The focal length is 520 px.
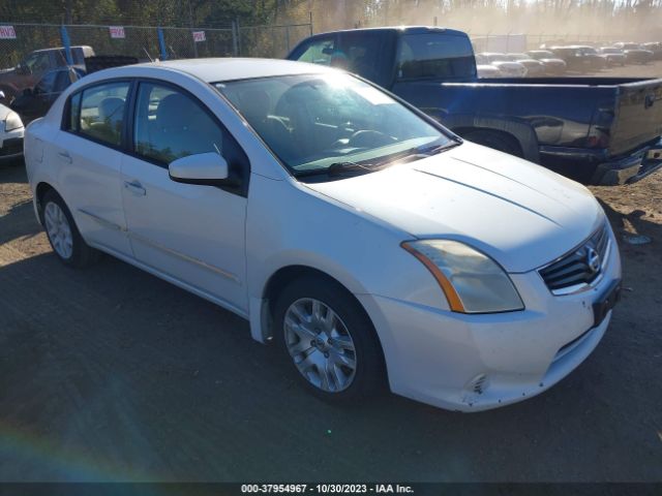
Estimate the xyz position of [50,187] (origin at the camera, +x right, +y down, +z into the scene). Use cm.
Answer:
(-241, -52, 446)

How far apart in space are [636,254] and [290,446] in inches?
142

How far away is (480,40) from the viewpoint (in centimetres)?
4031

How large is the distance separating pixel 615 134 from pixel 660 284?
1.36 metres

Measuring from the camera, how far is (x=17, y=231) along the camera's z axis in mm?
5590

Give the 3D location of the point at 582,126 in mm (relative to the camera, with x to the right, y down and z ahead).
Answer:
(2191, -1057, 4523)

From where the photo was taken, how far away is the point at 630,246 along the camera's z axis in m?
4.68

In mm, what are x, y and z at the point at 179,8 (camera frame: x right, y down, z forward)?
(-8480, -13400, 29094)

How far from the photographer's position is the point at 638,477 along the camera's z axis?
7.45 ft

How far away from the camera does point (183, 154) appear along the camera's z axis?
3.16 m

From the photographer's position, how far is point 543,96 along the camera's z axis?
15.5 feet

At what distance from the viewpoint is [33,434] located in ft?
8.66

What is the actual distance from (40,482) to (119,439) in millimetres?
363

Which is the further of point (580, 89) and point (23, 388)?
point (580, 89)

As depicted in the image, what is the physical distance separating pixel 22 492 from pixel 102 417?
1.60 feet

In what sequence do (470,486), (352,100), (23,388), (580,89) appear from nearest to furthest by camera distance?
(470,486) < (23,388) < (352,100) < (580,89)

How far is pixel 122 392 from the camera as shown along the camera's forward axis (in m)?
2.93

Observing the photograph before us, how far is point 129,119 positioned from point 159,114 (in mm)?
299

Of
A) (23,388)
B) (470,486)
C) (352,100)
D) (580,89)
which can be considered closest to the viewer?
(470,486)

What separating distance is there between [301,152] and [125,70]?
5.43 ft

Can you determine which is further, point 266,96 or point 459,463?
point 266,96

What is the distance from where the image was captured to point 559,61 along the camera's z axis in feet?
103

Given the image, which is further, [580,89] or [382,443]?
[580,89]
